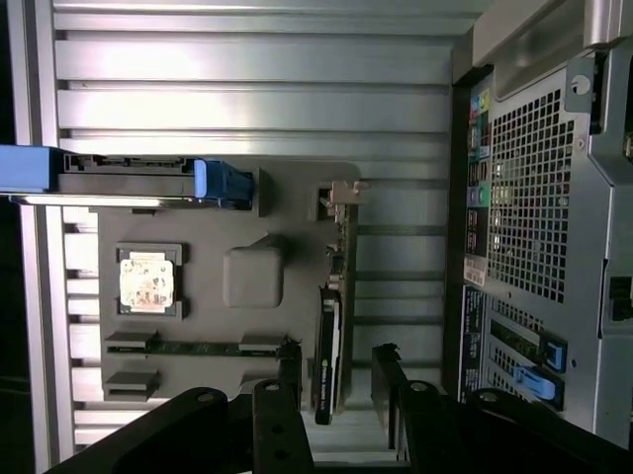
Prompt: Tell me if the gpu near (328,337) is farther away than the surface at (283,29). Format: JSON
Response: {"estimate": false}

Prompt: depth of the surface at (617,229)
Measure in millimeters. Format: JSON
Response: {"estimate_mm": 166}

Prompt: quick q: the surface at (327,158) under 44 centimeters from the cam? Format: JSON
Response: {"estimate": true}

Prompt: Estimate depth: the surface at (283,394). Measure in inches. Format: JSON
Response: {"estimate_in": 4.0}

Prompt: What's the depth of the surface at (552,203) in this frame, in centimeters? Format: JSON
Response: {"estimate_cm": 20.8}

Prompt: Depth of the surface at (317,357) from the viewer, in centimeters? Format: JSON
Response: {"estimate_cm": 26.2}

